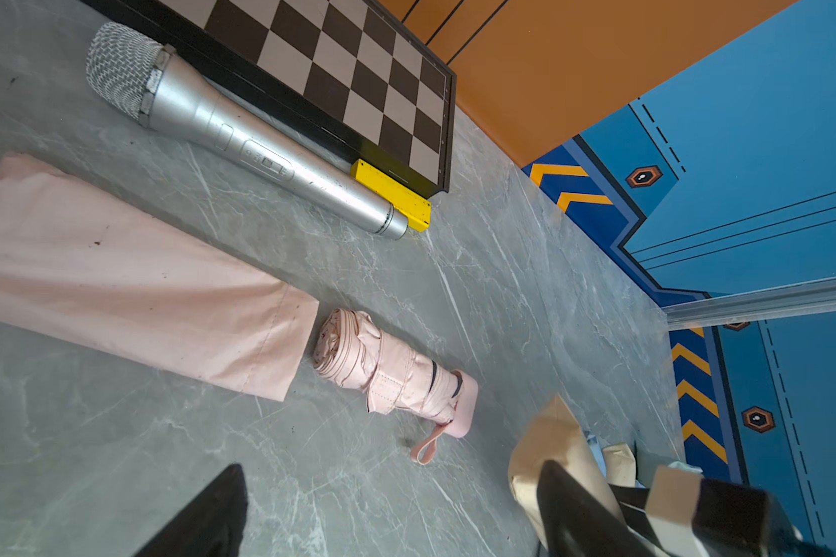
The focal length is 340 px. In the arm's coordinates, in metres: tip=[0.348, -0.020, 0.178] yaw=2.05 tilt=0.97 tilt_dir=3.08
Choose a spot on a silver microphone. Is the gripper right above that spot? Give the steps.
Silver microphone: pixel (136, 73)
Where the gripper would land: (243, 438)
Gap right in the picture: about -0.093 m
Gap up in the picture: about 0.188 m
Picture right, in the arm's axes = (cos(yaw), sin(yaw)) = (cos(2.05), sin(2.05)) = (-0.461, 0.887)
Picture up, in the arm's axes = (-sin(yaw), cos(yaw)) = (-0.887, -0.461)
Move = gap right * picture right + gap up * picture up = -0.093 * (-0.461, 0.887) + 0.188 * (-0.887, -0.461) = (-0.124, -0.169) m
New position = tip + move = (0.348, -0.020) + (-0.124, -0.169) = (0.224, -0.189) m
Distance to move = sqrt((-0.124)^2 + (-0.169)^2) = 0.210 m
Lined up (within 0.02 m)? 0.210 >= 0.02, so no
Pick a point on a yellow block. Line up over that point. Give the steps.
Yellow block: pixel (407, 200)
Where the gripper would land: (243, 438)
Gap right in the picture: about 0.125 m
Gap up in the picture: about 0.203 m
Picture right, in the arm's axes = (cos(yaw), sin(yaw)) = (cos(2.05), sin(2.05)) = (-0.461, 0.887)
Picture up, in the arm's axes = (-sin(yaw), cos(yaw)) = (-0.887, -0.461)
Move = gap right * picture right + gap up * picture up = 0.125 * (-0.461, 0.887) + 0.203 * (-0.887, -0.461) = (-0.238, 0.017) m
New position = tip + move = (0.348, -0.020) + (-0.238, 0.017) = (0.110, -0.003) m
Distance to move = sqrt((-0.238)^2 + 0.017^2) = 0.239 m
Lined up before the move (within 0.02 m)? 0.239 >= 0.02, so no
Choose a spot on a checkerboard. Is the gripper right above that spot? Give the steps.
Checkerboard: pixel (320, 41)
Where the gripper would land: (243, 438)
Gap right in the picture: about 0.014 m
Gap up in the picture: about 0.295 m
Picture right, in the arm's axes = (cos(yaw), sin(yaw)) = (cos(2.05), sin(2.05)) = (-0.461, 0.887)
Picture up, in the arm's axes = (-sin(yaw), cos(yaw)) = (-0.887, -0.461)
Move = gap right * picture right + gap up * picture up = 0.014 * (-0.461, 0.887) + 0.295 * (-0.887, -0.461) = (-0.268, -0.124) m
New position = tip + move = (0.348, -0.020) + (-0.268, -0.124) = (0.080, -0.144) m
Distance to move = sqrt((-0.268)^2 + (-0.124)^2) = 0.295 m
Lined up (within 0.02 m)? 0.295 >= 0.02, so no
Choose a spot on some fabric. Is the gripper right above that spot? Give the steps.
Fabric: pixel (42, 254)
Where the gripper would land: (243, 438)
Gap right in the picture: about -0.111 m
Gap up in the picture: about 0.087 m
Picture right, in the arm's axes = (cos(yaw), sin(yaw)) = (cos(2.05), sin(2.05)) = (-0.461, 0.887)
Picture up, in the arm's axes = (-sin(yaw), cos(yaw)) = (-0.887, -0.461)
Move = gap right * picture right + gap up * picture up = -0.111 * (-0.461, 0.887) + 0.087 * (-0.887, -0.461) = (-0.026, -0.139) m
New position = tip + move = (0.348, -0.020) + (-0.026, -0.139) = (0.322, -0.159) m
Distance to move = sqrt((-0.026)^2 + (-0.139)^2) = 0.141 m
Lined up (within 0.02 m)? 0.141 >= 0.02, so no
